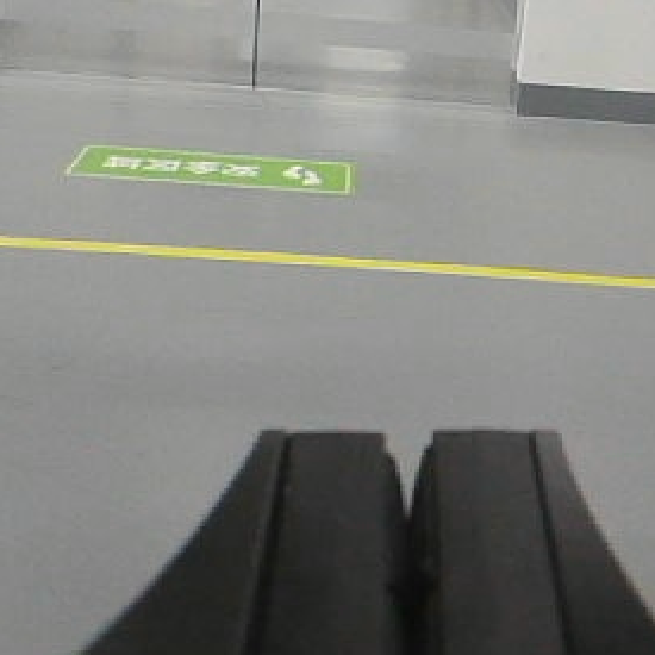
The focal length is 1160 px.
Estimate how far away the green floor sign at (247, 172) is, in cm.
314.3
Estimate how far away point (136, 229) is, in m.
2.690
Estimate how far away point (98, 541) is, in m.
1.604
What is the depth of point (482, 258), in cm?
269.8
